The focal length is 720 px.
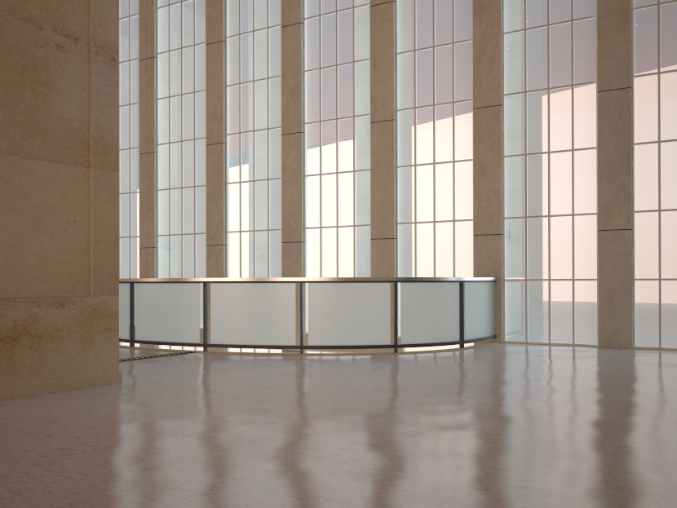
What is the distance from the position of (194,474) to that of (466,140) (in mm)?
15753

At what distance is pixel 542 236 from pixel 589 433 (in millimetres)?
11801

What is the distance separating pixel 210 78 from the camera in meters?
25.3

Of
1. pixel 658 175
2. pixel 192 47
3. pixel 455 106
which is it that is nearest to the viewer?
pixel 658 175

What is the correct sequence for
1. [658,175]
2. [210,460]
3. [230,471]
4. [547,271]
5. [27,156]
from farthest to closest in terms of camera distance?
1. [547,271]
2. [658,175]
3. [27,156]
4. [210,460]
5. [230,471]

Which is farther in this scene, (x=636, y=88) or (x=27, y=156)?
(x=636, y=88)

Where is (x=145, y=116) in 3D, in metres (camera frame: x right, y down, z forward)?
(-7.15, -5.10, 26.95)

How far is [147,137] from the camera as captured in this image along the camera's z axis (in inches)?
1058

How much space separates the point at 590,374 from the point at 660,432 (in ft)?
16.4

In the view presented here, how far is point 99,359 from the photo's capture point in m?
11.7

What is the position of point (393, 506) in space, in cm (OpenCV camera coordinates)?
(41, 188, 531)

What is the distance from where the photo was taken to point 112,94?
12.1 meters

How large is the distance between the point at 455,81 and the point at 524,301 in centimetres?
649

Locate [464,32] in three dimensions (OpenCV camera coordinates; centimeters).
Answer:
(354, -622, 2047)

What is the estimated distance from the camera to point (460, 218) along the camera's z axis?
801 inches

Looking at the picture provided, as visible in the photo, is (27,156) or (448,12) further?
(448,12)

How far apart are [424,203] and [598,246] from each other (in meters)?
5.07

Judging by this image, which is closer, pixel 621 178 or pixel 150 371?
pixel 150 371

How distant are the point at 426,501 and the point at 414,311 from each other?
11.5 metres

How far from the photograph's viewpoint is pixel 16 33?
35.0 ft

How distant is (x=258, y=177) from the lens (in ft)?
79.5

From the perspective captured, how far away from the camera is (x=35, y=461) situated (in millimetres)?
6719

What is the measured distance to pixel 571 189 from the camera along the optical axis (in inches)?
738
